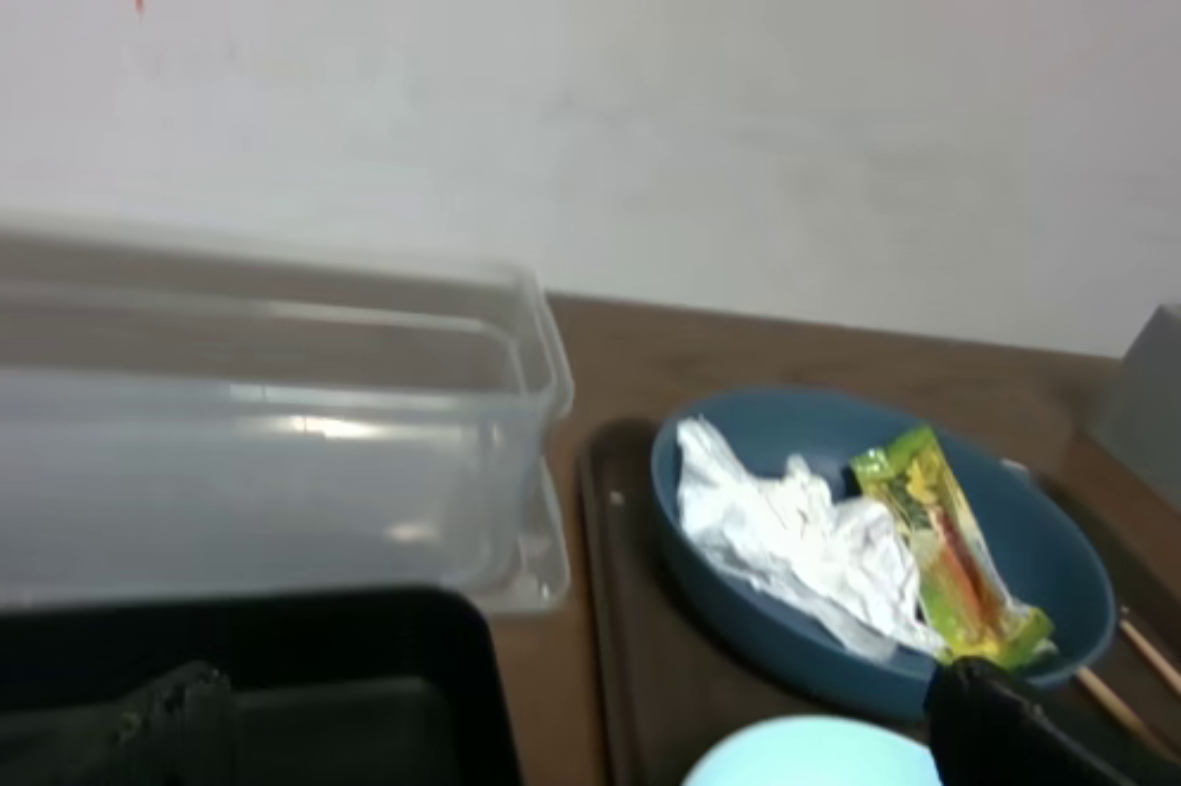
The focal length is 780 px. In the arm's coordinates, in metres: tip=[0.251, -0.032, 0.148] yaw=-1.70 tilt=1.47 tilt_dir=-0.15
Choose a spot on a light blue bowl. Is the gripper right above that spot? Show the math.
Light blue bowl: at (813, 784)
Going straight down, the gripper lands: below the image
Error right in the image ≈ 0.103 m
Error up in the image ≈ 0.086 m
Image right, in the arm's axes = (cos(yaw), sin(yaw)) = (cos(-1.70), sin(-1.70)) = (-0.129, -0.992)
Image up, in the arm's axes = (-sin(yaw), cos(yaw)) = (0.992, -0.129)
Move = error right · image right + error up · image up = 0.103 · (-0.129, -0.992) + 0.086 · (0.992, -0.129) = (0.072, -0.113) m
Target = tip + move = (0.251, -0.032) + (0.072, -0.113) = (0.323, -0.145) m
Distance to move = √(0.072² + (-0.113)²) = 0.134 m
Lined up (within 0.02 m)? 0.134 ≥ 0.02, so no
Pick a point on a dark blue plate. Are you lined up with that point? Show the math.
Dark blue plate: at (775, 423)
Going straight down, the gripper lands: below the image
Error right in the image ≈ 0.131 m
Error up in the image ≈ 0.294 m
Image right, in the arm's axes = (cos(yaw), sin(yaw)) = (cos(-1.70), sin(-1.70)) = (-0.129, -0.992)
Image up, in the arm's axes = (-sin(yaw), cos(yaw)) = (0.992, -0.129)
Move = error right · image right + error up · image up = 0.131 · (-0.129, -0.992) + 0.294 · (0.992, -0.129) = (0.275, -0.168) m
Target = tip + move = (0.251, -0.032) + (0.275, -0.168) = (0.526, -0.200) m
Distance to move = √(0.275² + (-0.168)²) = 0.322 m
Lined up (within 0.02 m)? 0.322 ≥ 0.02, so no
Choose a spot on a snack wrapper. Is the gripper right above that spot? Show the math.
Snack wrapper: at (992, 628)
Going straight down, the gripper lands: below the image
Error right in the image ≈ 0.207 m
Error up in the image ≈ 0.172 m
Image right, in the arm's axes = (cos(yaw), sin(yaw)) = (cos(-1.70), sin(-1.70)) = (-0.129, -0.992)
Image up, in the arm's axes = (-sin(yaw), cos(yaw)) = (0.992, -0.129)
Move = error right · image right + error up · image up = 0.207 · (-0.129, -0.992) + 0.172 · (0.992, -0.129) = (0.144, -0.228) m
Target = tip + move = (0.251, -0.032) + (0.144, -0.228) = (0.395, -0.260) m
Distance to move = √(0.144² + (-0.228)²) = 0.270 m
Lined up (within 0.02 m)? 0.270 ≥ 0.02, so no
